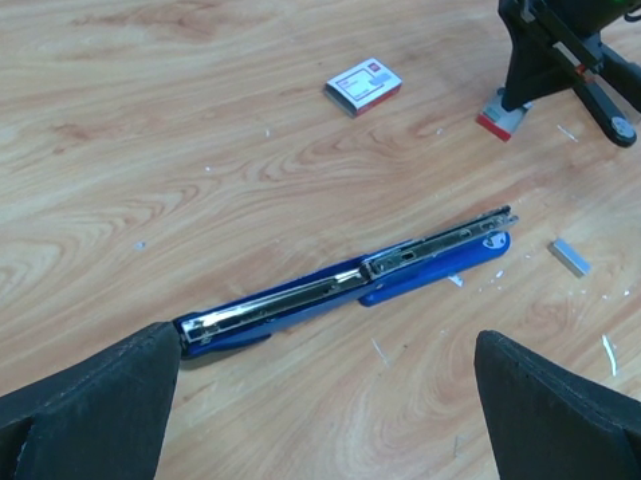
The spot at column 301, row 443 is at a depth of 31 cm.
Of the pair the spot at column 400, row 117 and the spot at column 120, row 208, the one farther out is the spot at column 400, row 117.
In this image, the depth of the spot at column 429, row 267 is roughly 39 cm.
The spot at column 251, row 54 appears at a camera distance of 48 cm.
In this image, the depth of the spot at column 622, row 153 is roughly 56 cm.
In this image, the depth of the spot at column 309, row 373 is roughly 33 cm.
The 3D distance between the spot at column 309, row 373 and the spot at column 400, row 117 comes to 27 cm.
